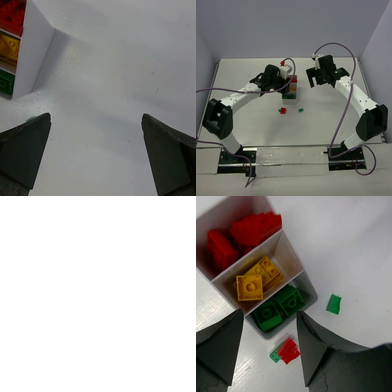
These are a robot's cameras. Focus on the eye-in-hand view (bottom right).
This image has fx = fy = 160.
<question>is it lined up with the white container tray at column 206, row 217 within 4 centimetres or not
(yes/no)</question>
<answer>No.</answer>
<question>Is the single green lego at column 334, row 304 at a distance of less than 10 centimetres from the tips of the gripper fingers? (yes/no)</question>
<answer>No.</answer>
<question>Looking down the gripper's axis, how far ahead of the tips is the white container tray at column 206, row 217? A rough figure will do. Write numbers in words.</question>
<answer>Six centimetres.</answer>
